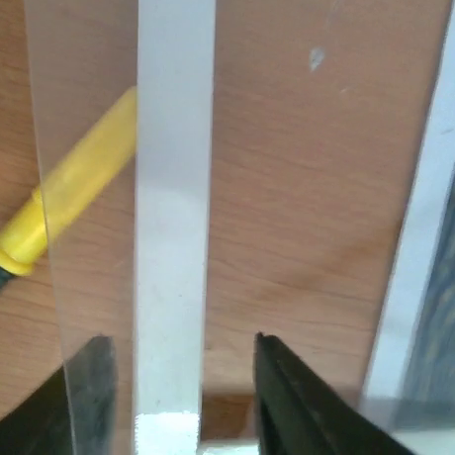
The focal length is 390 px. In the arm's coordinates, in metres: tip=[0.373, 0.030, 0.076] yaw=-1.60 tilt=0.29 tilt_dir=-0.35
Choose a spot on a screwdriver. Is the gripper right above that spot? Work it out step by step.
Screwdriver: pixel (101, 153)
Going straight down, the gripper lands at: (169, 280)
Offset right in the picture ≈ -0.023 m
Offset up in the picture ≈ 0.051 m
Picture right, in the arm's axes = (cos(yaw), sin(yaw)) = (cos(-1.60), sin(-1.60)) = (-0.029, -1.000)
Picture up, in the arm's axes = (-sin(yaw), cos(yaw)) = (1.000, -0.029)
Move = offset right · picture right + offset up · picture up = -0.023 · (-0.029, -1.000) + 0.051 · (1.000, -0.029) = (0.052, 0.022) m
New position = tip + move = (0.373, 0.030) + (0.052, 0.022) = (0.425, 0.052) m
Length of the move = √(0.052² + 0.022²) = 0.056 m
Lined up (within 0.02 m)? 0.056 ≥ 0.02, so no
